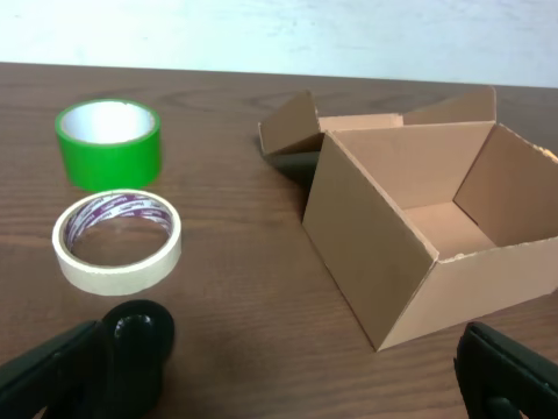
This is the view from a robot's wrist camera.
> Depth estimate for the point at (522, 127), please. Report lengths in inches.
24.4 inches
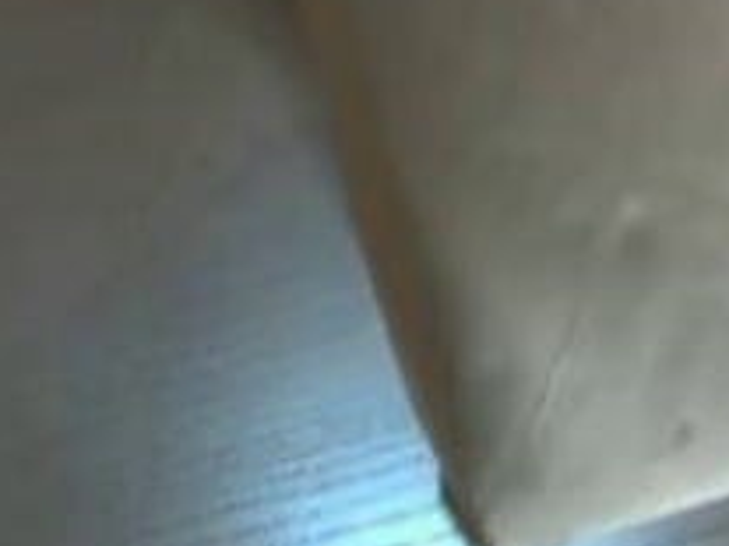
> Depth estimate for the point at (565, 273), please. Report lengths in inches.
4.6 inches
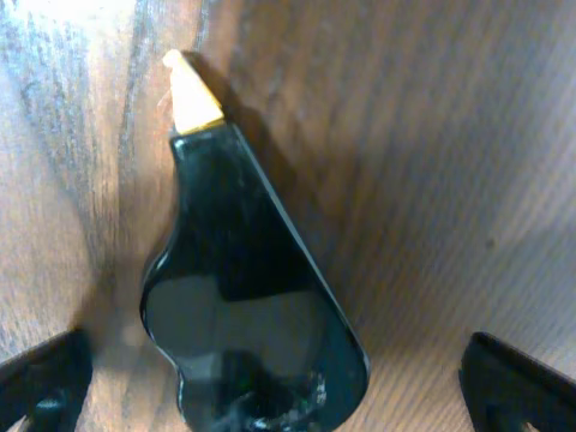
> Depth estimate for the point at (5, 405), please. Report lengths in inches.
2.5 inches
